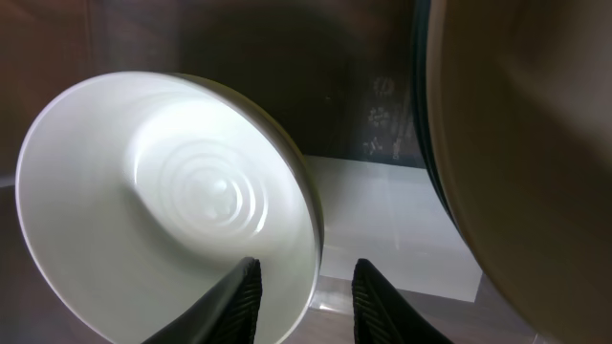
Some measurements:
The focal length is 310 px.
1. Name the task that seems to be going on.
Picking up or placing dishware
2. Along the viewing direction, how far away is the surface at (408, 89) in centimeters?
About 15 cm
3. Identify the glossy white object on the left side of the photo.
It looks like a white bowl or dish.
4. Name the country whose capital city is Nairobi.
Nairobi is the capital of Kenya.
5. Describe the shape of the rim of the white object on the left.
Its rim is round, looking slightly oval from this angle.
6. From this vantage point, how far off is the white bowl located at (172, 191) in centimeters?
About 17 cm
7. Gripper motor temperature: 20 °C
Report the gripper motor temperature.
The gripper motor temperature is 20 °C.
